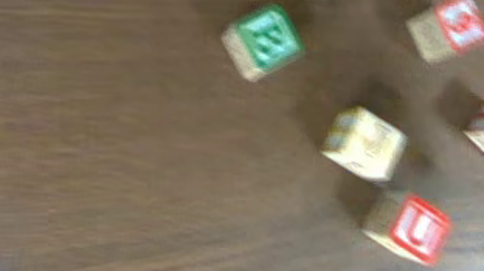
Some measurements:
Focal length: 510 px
**Can you estimate how wide the pale block at pixel (365, 143) actually is? In m, please. Reply in plain English.**
Best guess: 0.044 metres.

**Tell me the distance from the viewpoint to the pale block at pixel (365, 143). In m, please. Reply in plain English.**
Its depth is about 0.288 metres.

